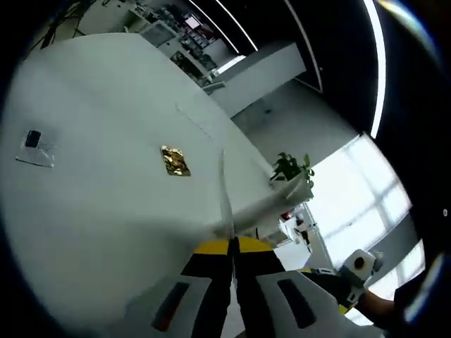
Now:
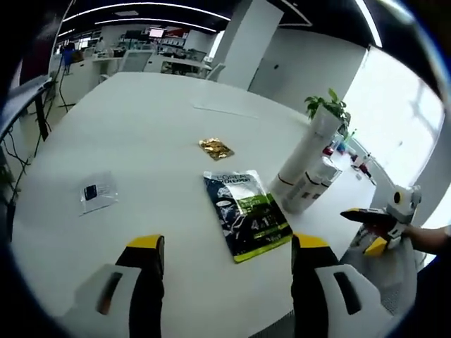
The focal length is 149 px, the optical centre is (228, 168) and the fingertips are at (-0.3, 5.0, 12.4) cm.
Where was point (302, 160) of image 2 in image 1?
[257, 215]
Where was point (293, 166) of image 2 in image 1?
[247, 218]
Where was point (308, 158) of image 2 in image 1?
[264, 215]
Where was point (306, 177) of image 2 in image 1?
[254, 233]
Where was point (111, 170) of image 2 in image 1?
[64, 127]
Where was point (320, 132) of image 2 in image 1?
[289, 197]
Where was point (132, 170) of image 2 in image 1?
[81, 139]
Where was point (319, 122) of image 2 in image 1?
[291, 189]
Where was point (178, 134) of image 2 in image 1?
[146, 127]
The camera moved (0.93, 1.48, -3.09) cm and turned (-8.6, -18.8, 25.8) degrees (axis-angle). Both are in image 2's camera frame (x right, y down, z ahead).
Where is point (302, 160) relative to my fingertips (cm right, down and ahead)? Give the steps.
In image 1: (257, 215)
Lens distortion: too large to triangulate
Depth by eye ≈ 23.9 cm
Right of the camera ≈ 13.1 cm
Down from the camera ≈ -1.5 cm
From the fingertips = (right, down, depth) - fingertips = (13.1, -1.5, 23.9) - (-0.3, 5.0, 12.4) = (13.4, -6.5, 11.5) cm
Would closing now pinch that exact spot? no
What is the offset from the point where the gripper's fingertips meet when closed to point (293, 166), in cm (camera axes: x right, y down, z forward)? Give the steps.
In image 1: (247, 218)
Lens distortion: too large to triangulate
Depth by eye ≈ 25.3 cm
Right of the camera ≈ 11.9 cm
Down from the camera ≈ -0.4 cm
From the fingertips = (right, down, depth) - fingertips = (11.9, -0.4, 25.3) - (-0.3, 5.0, 12.4) = (12.2, -5.4, 12.9) cm
Would closing now pinch that exact spot? no
